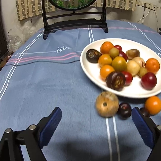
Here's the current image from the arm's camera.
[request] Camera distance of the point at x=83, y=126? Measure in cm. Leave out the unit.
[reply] 16.2
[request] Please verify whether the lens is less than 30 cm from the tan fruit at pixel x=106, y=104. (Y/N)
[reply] Y.
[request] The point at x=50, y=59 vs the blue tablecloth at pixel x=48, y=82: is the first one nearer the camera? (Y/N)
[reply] N.
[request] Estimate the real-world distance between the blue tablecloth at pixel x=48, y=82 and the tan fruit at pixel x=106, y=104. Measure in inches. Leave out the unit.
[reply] 6.2
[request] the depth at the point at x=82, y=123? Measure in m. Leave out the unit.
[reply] 0.166
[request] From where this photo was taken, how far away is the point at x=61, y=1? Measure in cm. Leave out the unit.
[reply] 39.1
